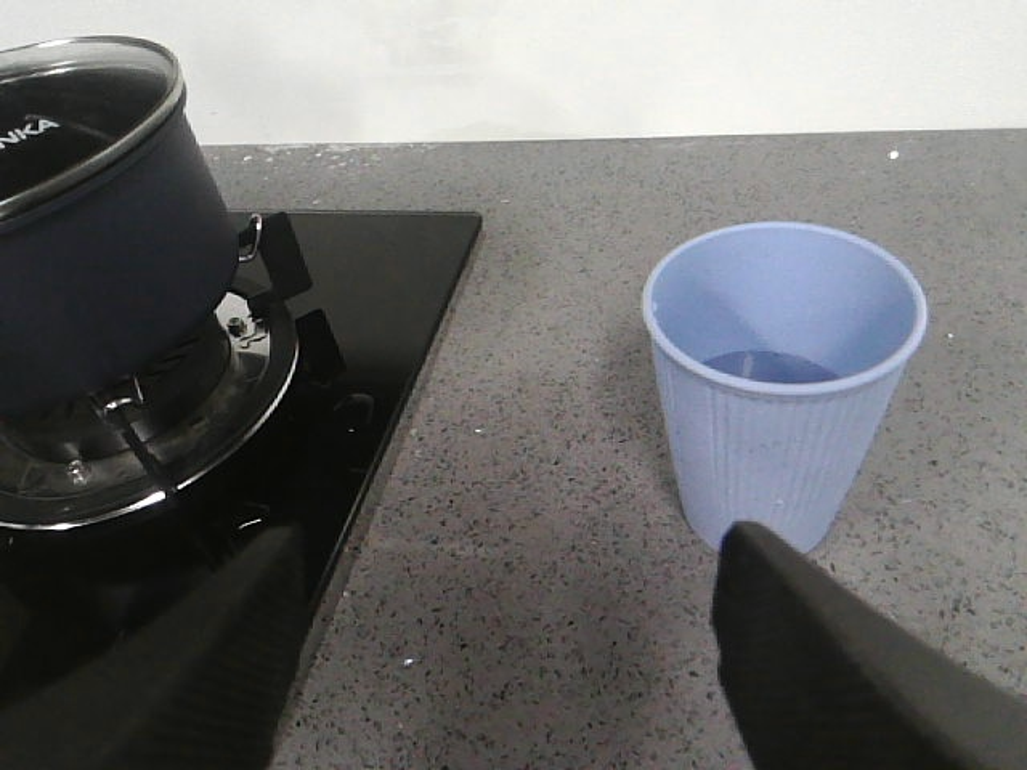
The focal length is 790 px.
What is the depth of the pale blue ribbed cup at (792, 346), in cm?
28.1
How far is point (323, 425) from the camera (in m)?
0.37
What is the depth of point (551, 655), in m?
0.28
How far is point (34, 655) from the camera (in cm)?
30.3
